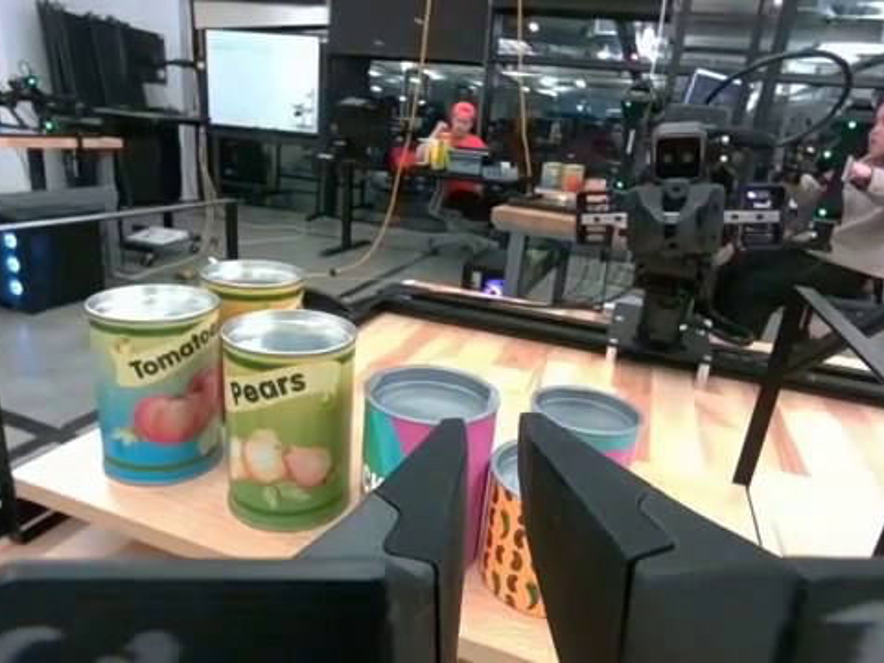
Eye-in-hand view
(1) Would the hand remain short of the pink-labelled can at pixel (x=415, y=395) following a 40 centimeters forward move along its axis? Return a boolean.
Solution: False
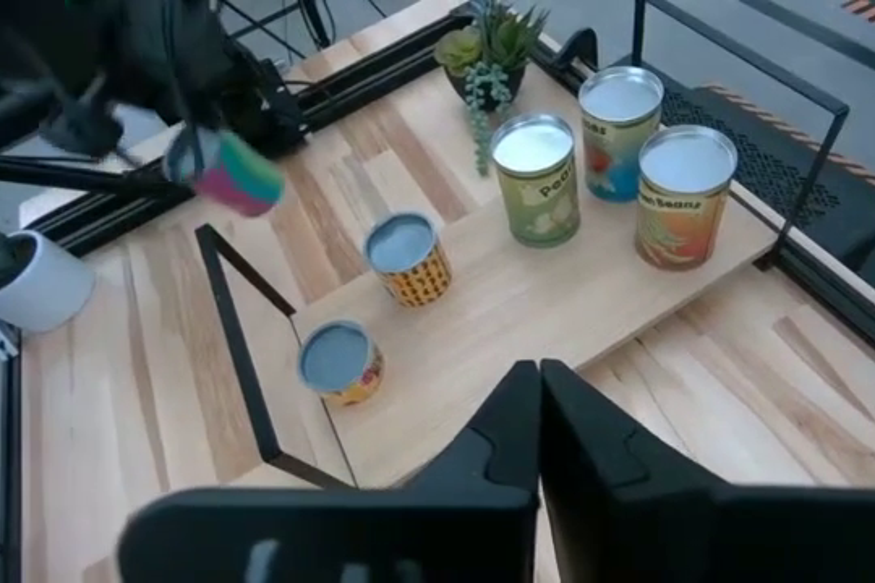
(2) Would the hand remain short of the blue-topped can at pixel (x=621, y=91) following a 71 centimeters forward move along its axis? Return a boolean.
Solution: False
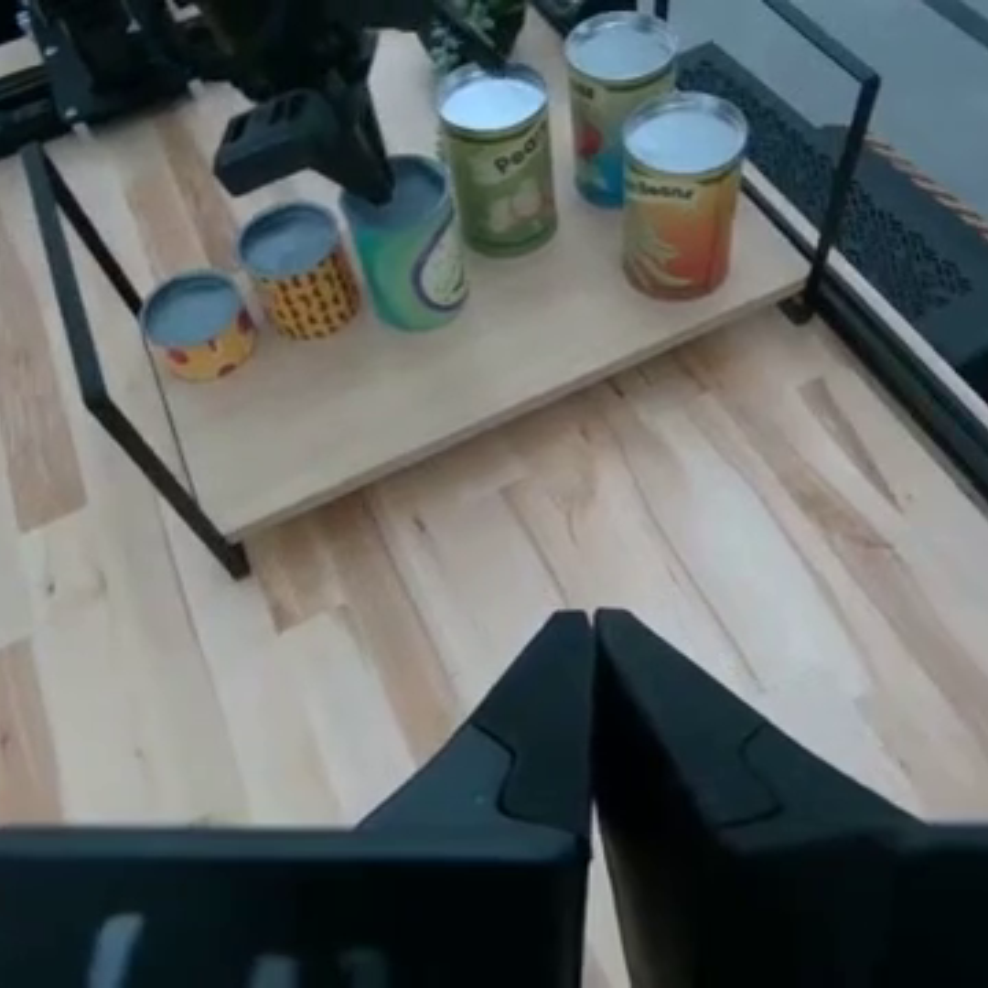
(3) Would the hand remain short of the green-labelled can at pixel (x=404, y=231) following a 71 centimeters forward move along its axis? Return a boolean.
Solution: False
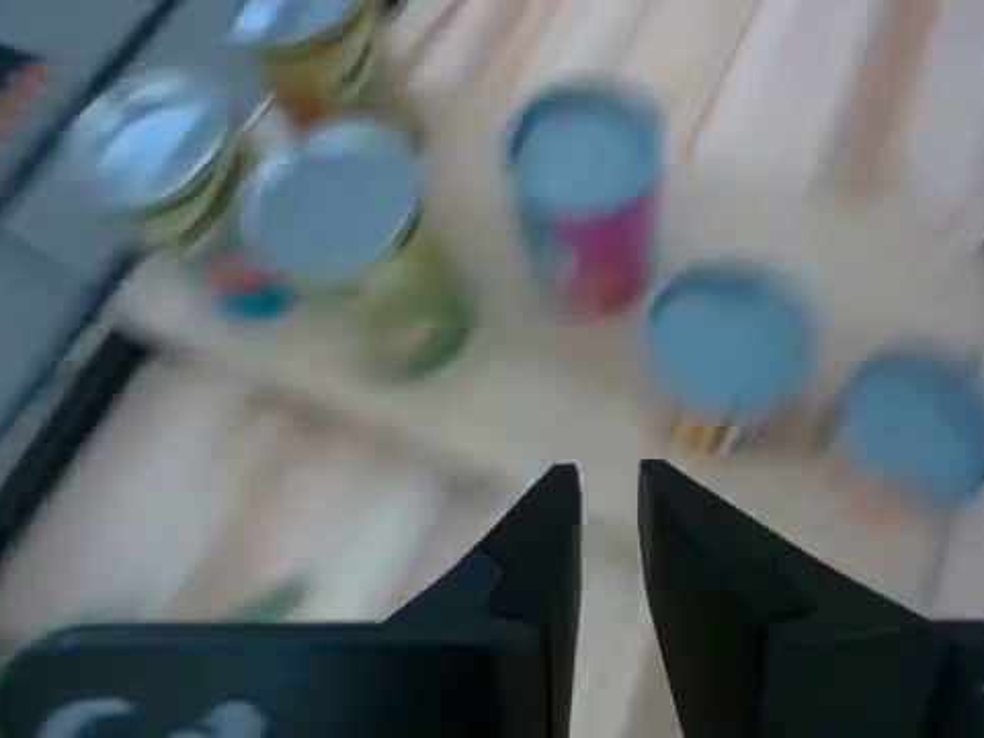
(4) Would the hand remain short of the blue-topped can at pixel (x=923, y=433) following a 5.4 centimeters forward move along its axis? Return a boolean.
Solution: True
